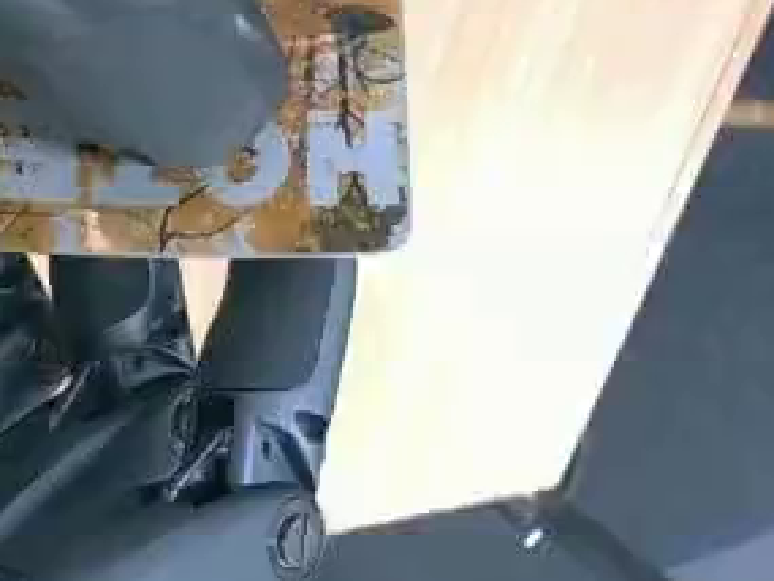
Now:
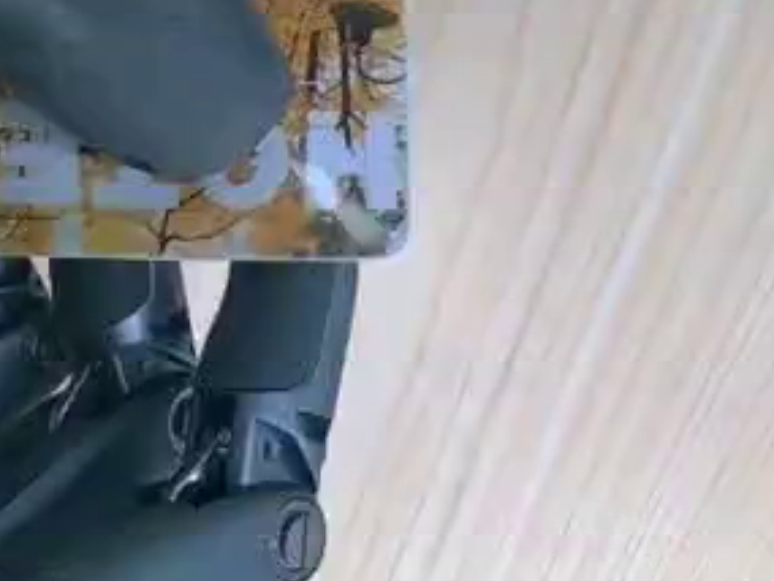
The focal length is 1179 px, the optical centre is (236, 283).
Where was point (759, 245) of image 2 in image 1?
out of view
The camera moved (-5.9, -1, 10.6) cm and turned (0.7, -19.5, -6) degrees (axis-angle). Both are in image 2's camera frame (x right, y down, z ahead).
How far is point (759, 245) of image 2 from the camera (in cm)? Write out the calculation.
Match in image 1: out of view, so can't triangulate
Depth ≈ 22.5 cm
